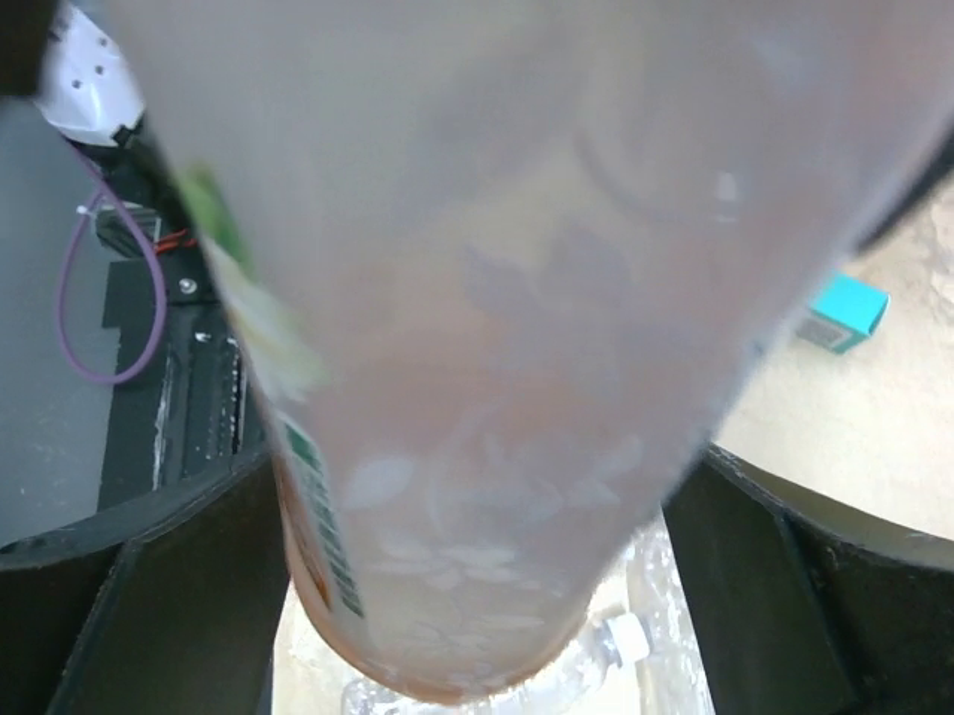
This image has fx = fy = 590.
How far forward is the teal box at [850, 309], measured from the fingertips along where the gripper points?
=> 240 millimeters
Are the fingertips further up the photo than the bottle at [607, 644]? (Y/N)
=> Y
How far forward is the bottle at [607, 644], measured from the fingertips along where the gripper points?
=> 29 millimeters
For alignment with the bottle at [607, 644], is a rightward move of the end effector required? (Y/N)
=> Y
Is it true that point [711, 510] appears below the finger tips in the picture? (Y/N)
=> Y
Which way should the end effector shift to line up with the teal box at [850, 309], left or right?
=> right
